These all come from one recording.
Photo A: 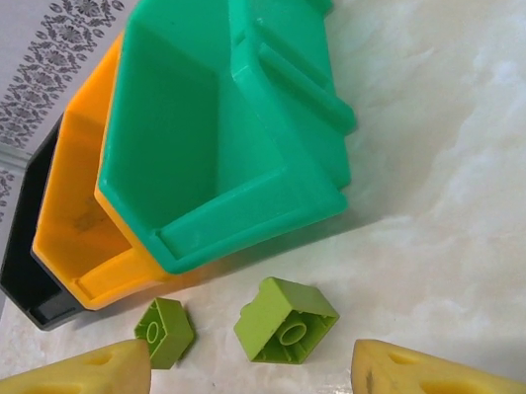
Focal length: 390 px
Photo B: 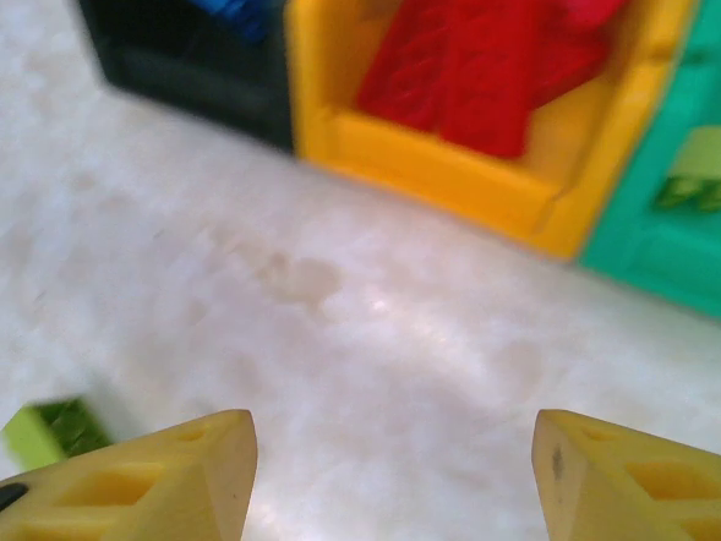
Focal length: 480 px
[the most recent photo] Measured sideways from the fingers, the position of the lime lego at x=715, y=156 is 114 millimetres to the right.
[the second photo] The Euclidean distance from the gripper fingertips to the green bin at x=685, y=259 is 118 millimetres.
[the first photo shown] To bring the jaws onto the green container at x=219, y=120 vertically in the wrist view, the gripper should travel 8 millimetres up.
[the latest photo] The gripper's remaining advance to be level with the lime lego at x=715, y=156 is 97 millimetres.
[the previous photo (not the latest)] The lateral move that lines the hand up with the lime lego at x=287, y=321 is 16 millimetres to the right.
